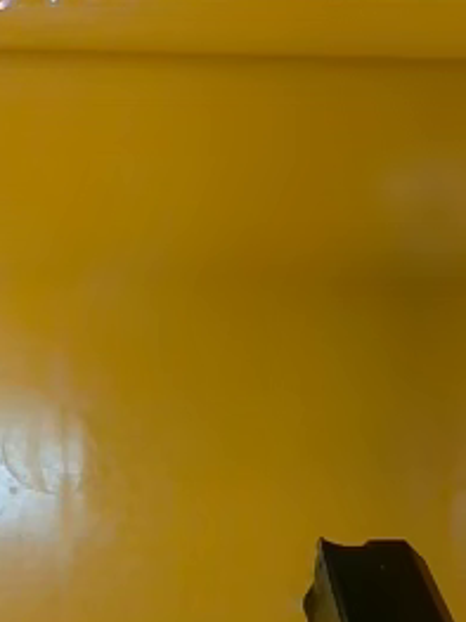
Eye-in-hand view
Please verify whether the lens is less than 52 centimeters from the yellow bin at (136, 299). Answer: Yes
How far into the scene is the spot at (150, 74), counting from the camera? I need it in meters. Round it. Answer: 0.24 meters
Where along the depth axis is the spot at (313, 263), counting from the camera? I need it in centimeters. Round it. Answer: 27 centimeters
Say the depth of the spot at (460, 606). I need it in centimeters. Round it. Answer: 33 centimeters
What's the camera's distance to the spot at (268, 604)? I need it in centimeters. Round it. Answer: 33 centimeters
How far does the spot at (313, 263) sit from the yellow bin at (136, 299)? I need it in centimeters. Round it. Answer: 5 centimeters
